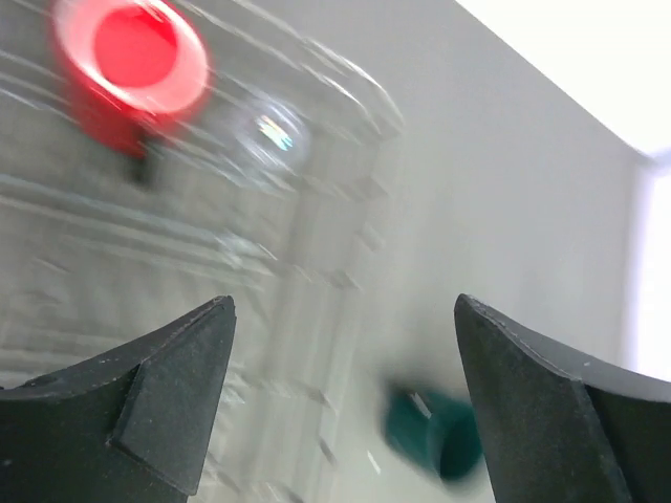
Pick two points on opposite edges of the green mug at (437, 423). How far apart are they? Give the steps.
Actual size ≈ 8.1 cm
Edges: (414, 463), (452, 399)
Apparent size = √((452 − 414)² + (463 − 399)²) = 74 px
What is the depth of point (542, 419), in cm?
8.2
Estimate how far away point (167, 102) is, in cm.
25.1
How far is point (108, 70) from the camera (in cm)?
23.6
